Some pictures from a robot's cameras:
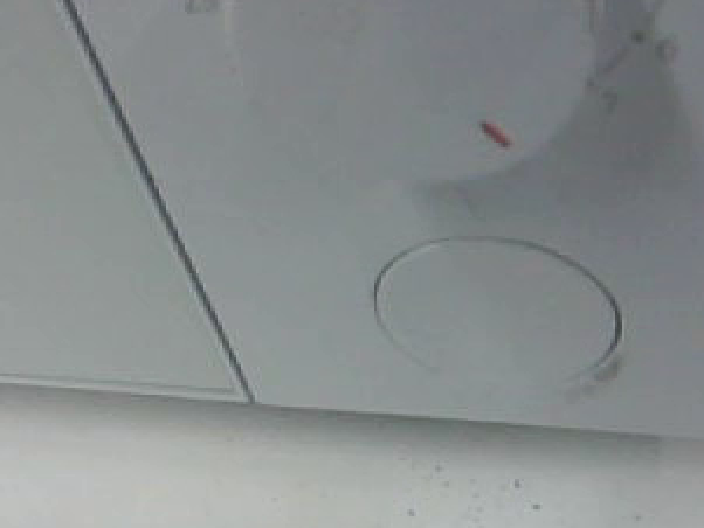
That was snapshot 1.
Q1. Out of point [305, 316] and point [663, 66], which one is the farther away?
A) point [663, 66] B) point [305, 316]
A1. B)

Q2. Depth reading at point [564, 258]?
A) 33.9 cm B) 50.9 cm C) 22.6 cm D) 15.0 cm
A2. D)

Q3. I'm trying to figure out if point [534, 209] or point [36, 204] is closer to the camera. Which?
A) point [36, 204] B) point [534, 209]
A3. B)

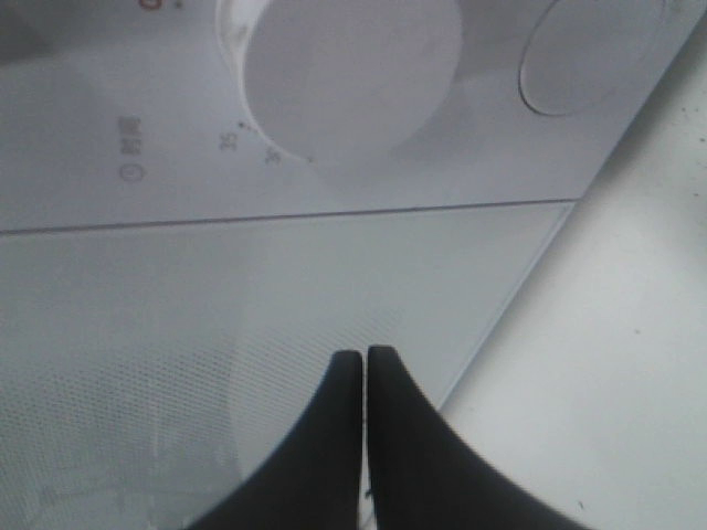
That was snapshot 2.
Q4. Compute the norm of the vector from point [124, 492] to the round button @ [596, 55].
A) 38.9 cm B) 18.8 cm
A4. B)

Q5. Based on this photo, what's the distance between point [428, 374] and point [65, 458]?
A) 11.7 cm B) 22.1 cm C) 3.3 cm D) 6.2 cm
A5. A)

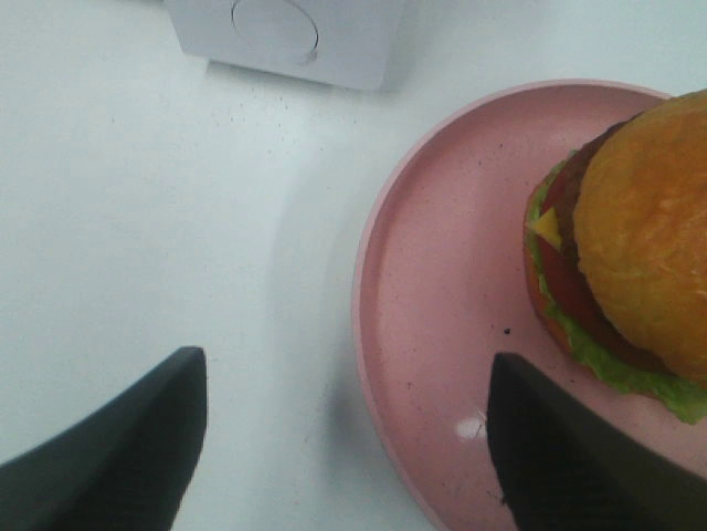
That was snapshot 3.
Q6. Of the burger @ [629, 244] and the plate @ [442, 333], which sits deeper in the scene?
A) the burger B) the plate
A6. B)

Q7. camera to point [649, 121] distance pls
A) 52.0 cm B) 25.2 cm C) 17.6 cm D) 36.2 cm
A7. C)

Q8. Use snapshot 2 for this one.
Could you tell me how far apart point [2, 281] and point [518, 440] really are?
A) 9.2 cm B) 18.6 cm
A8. B)

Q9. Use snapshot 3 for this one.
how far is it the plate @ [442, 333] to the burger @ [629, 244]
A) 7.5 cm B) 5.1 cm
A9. A)

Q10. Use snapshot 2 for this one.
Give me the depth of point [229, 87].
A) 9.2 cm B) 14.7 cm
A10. A)

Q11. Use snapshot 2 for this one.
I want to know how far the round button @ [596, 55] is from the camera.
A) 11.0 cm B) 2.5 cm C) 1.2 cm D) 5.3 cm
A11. A)

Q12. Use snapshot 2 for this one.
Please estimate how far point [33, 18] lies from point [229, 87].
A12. 2.8 cm.

